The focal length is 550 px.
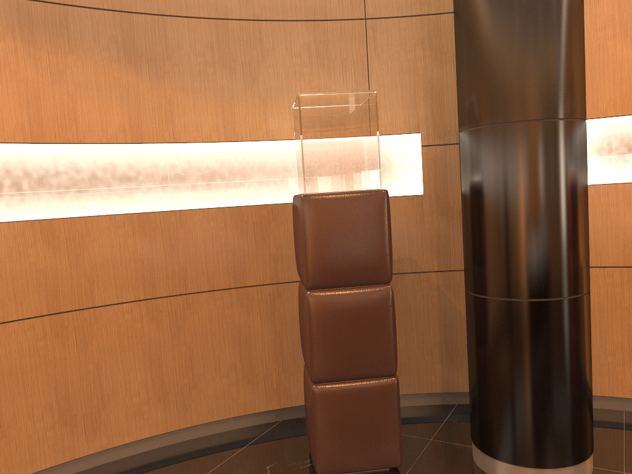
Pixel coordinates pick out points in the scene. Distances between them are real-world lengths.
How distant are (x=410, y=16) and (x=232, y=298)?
2138 millimetres

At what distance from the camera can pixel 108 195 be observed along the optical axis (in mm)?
3121

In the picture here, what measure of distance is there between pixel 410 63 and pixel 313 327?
187 centimetres

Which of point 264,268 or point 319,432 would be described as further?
point 264,268

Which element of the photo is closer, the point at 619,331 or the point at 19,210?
the point at 19,210

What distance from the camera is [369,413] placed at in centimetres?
283

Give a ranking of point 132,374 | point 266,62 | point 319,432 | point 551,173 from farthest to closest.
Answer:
point 266,62, point 132,374, point 319,432, point 551,173

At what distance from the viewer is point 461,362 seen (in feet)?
12.1

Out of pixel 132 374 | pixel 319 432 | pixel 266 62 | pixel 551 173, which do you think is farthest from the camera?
pixel 266 62

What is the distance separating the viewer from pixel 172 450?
3315mm

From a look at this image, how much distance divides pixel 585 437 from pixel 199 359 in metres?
2.18

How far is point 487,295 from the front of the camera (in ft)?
8.91

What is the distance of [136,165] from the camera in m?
3.19

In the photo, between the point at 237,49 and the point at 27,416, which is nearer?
the point at 27,416

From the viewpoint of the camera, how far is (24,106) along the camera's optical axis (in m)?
2.86

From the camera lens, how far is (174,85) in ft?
10.7

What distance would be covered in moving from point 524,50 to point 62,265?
2.59 meters

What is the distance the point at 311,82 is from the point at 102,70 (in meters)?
1.25

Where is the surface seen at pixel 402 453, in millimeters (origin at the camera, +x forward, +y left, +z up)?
(3109, -493, -1229)

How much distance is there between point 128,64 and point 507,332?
2.53m

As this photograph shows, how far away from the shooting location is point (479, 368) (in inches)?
111

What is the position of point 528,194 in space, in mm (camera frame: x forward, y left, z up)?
(2555, -992, 200)

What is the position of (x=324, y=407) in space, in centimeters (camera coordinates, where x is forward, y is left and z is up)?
(281, -5, -87)
